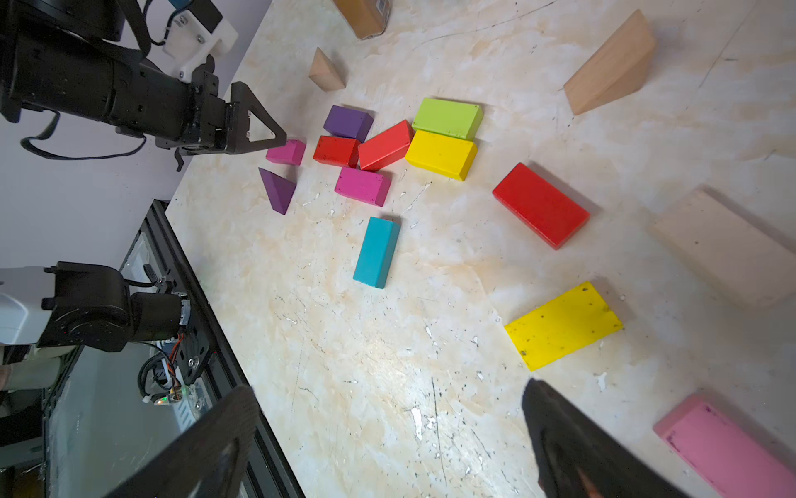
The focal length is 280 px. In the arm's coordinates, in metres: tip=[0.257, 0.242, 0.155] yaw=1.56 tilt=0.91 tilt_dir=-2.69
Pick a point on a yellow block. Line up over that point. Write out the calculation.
Yellow block: pixel (576, 318)
Going straight down, the gripper lands at: (482, 365)
Error right in the picture: about 0.065 m
Error up in the picture: about 0.030 m
Picture right, in the arm's axes = (cos(yaw), sin(yaw)) = (cos(1.56), sin(1.56)) = (0.011, 1.000)
Picture up, in the arm's axes = (-sin(yaw), cos(yaw)) = (-1.000, 0.011)
Move = error right * picture right + error up * picture up = 0.065 * (0.011, 1.000) + 0.030 * (-1.000, 0.011) = (-0.029, 0.065) m
Goal = tip + move = (0.257, 0.242) + (-0.029, 0.065) = (0.228, 0.307) m
Length of the move = sqrt((-0.029)^2 + 0.065^2) = 0.071 m
Already lined up (within 0.02 m)? 0.071 >= 0.02, so no
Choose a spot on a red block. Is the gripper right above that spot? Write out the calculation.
Red block: pixel (548, 211)
Going straight down, the gripper lands at: (482, 365)
Error right in the picture: about 0.060 m
Error up in the picture: about 0.100 m
Picture right, in the arm's axes = (cos(yaw), sin(yaw)) = (cos(1.56), sin(1.56)) = (0.011, 1.000)
Picture up, in the arm's axes = (-sin(yaw), cos(yaw)) = (-1.000, 0.011)
Move = error right * picture right + error up * picture up = 0.060 * (0.011, 1.000) + 0.100 * (-1.000, 0.011) = (-0.099, 0.061) m
Goal = tip + move = (0.257, 0.242) + (-0.099, 0.061) = (0.158, 0.303) m
Length of the move = sqrt((-0.099)^2 + 0.061^2) = 0.116 m
Lined up (within 0.02 m)? 0.116 >= 0.02, so no
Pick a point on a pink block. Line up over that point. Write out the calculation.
Pink block: pixel (363, 185)
Going straight down, the gripper lands at: (482, 365)
Error right in the picture: about -0.103 m
Error up in the picture: about 0.159 m
Picture right, in the arm's axes = (cos(yaw), sin(yaw)) = (cos(1.56), sin(1.56)) = (0.011, 1.000)
Picture up, in the arm's axes = (-sin(yaw), cos(yaw)) = (-1.000, 0.011)
Move = error right * picture right + error up * picture up = -0.103 * (0.011, 1.000) + 0.159 * (-1.000, 0.011) = (-0.160, -0.101) m
Goal = tip + move = (0.257, 0.242) + (-0.160, -0.101) = (0.097, 0.141) m
Length of the move = sqrt((-0.160)^2 + (-0.101)^2) = 0.189 m
Already lined up (within 0.02 m)? 0.189 >= 0.02, so no
